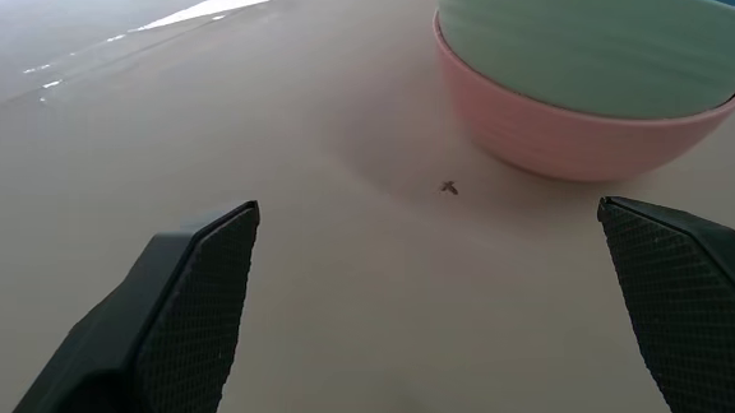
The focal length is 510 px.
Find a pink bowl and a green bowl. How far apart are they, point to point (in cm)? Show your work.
Pink bowl: at (577, 138), depth ≈ 18.7 cm
Green bowl: at (588, 36), depth ≈ 16.3 cm
Gap in the image plane ≈ 3.2 cm
Depth gap = 18.7 − 16.3 = 2.4 cm
Total distance = √(gap in the image plane² + depth gap²) = √(3.2² + 2.4²) = 4.0 cm
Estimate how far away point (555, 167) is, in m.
0.204
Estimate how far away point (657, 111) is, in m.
0.174
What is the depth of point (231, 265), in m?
0.085
